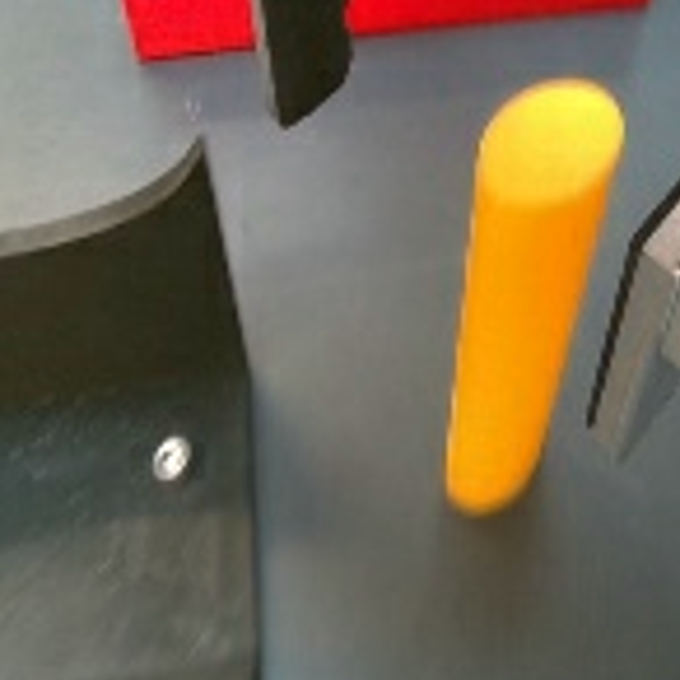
How far off is pixel (170,188) from whoever took this picture?
about 0.189 metres

If I'm looking through this camera, how far away is pixel (593,281)?
about 0.255 metres

Of pixel (617,635) and pixel (333,109), which lies nearer to the camera?
pixel (617,635)

I need to know which is nearer the camera, pixel (612,114) or pixel (374,328).
pixel (612,114)

I want to know how far pixel (374,328) is from pixel (612,114).
about 0.117 metres

Find the distance between pixel (170,188) and pixel (617,635).
about 0.152 metres

From where this photo was taken, how far away is pixel (160,491)?
about 0.220 metres

